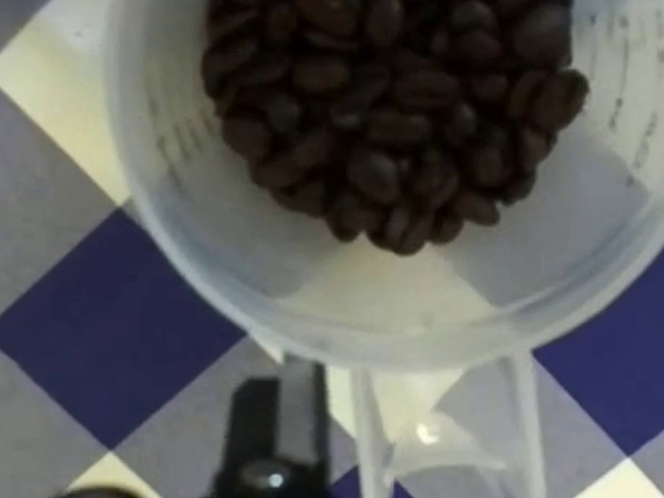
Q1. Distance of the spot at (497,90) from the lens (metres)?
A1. About 0.209 m from the camera.

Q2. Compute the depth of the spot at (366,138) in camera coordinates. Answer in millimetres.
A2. Looks like 210 mm.

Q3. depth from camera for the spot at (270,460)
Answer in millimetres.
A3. 125 mm, roughly.

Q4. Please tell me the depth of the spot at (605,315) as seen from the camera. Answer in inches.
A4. Around 9.6 in.

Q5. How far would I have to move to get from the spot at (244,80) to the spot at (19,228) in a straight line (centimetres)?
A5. About 6.7 cm apart.

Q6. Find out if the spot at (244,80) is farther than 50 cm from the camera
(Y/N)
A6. N

